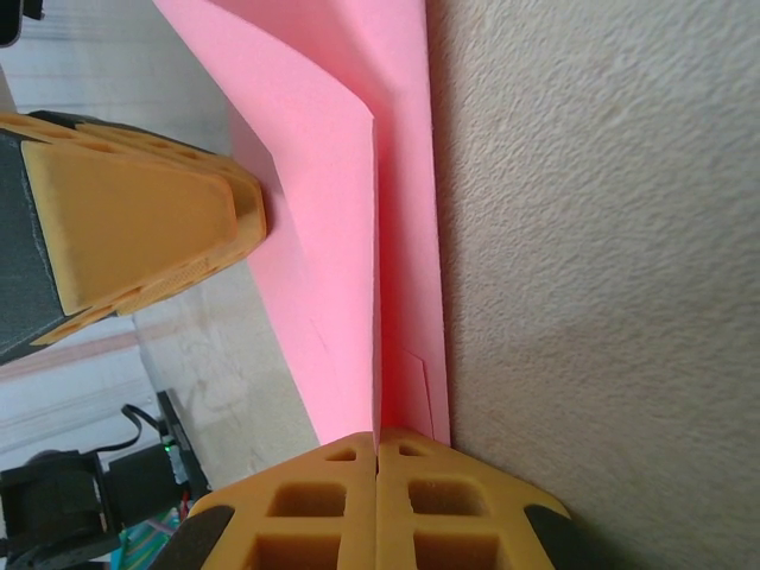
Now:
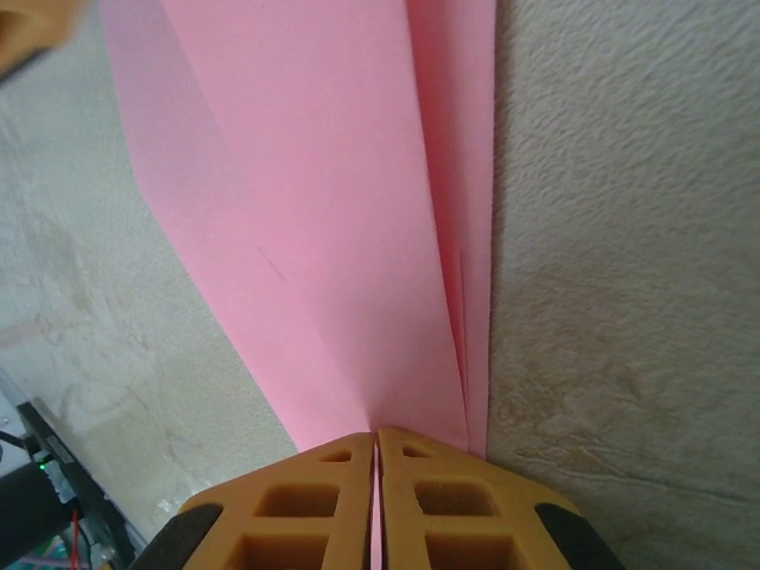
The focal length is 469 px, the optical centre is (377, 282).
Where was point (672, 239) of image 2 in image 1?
[572, 421]
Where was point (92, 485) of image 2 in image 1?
[200, 473]
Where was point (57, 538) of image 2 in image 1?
[174, 510]
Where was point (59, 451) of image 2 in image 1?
[181, 439]
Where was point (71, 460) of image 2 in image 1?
[188, 448]
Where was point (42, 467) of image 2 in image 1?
[166, 449]
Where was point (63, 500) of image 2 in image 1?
[178, 481]
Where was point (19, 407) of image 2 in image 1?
[158, 394]
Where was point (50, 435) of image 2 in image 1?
[176, 423]
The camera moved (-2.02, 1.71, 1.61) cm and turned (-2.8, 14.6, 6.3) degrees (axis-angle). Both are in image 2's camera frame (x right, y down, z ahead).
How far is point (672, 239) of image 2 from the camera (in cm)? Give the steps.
In image 1: (572, 421)
Lens distortion: small
With the camera's turn undone = (572, 421) rotated by (2.8, -14.6, -6.3) degrees = (453, 373)
Disparity in x = 453 - 672 = -219 px
Pixels from centre = 453 - 377 = 76 px
Depth = (focal length · move right - pixels from centre · move ahead) / disparity = (469 · (-2.02) - 76 · 1.61) / (-219) = (-947.38 - 122.36) / (-219) = -1069.74 / (-219) = 4.9 cm
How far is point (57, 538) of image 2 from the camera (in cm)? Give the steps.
In image 1: (174, 510)
Lens distortion: small
With the camera's turn undone = (174, 510) rotated by (2.8, -14.6, -6.3) degrees = (50, 545)
Disparity in x = 50 - 57 = -7 px, too small to triangulate
Depth by eye ≈ 39.2 cm
